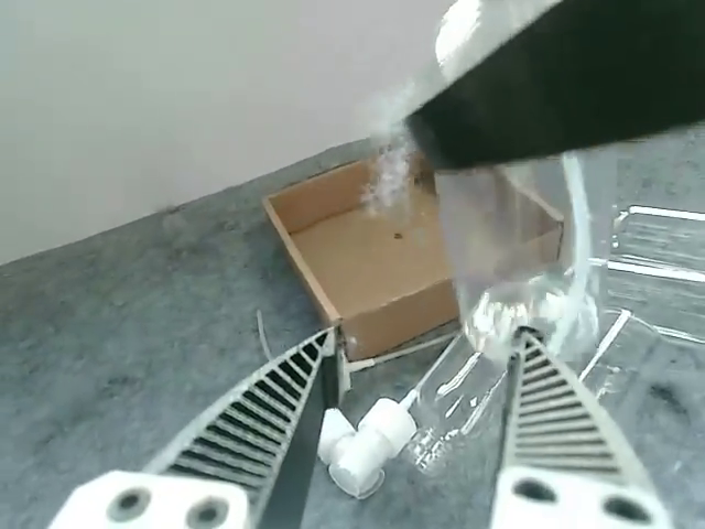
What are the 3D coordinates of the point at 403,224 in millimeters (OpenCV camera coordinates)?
(40, -31, 386)

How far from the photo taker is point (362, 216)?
0.40 m

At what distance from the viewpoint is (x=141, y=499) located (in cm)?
7.2

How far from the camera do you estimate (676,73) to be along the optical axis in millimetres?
52

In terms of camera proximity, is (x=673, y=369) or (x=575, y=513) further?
(x=673, y=369)

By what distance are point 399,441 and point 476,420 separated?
0.05m

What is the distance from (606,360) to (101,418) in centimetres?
29.4

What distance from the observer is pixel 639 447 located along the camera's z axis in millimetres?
233

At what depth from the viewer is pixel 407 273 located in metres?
0.34

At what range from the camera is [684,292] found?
0.29 m

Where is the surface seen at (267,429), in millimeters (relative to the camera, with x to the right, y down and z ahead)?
(-16, 31, 94)

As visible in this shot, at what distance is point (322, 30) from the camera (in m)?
0.42

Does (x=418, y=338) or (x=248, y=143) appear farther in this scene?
(x=248, y=143)

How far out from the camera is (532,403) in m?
0.10

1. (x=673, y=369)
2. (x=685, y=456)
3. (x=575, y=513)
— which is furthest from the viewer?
(x=673, y=369)

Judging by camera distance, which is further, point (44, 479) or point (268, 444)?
point (44, 479)

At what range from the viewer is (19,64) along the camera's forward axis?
0.37 meters

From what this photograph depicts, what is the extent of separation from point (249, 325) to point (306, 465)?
0.794 ft

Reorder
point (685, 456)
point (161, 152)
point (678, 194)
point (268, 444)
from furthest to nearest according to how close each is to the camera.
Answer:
1. point (161, 152)
2. point (678, 194)
3. point (685, 456)
4. point (268, 444)

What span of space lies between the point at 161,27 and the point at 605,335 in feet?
1.25

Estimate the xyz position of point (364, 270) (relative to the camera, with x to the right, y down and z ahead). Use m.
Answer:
(0.009, 0.004, 0.356)

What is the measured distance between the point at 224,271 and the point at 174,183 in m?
0.13

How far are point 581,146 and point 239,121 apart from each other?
1.387ft
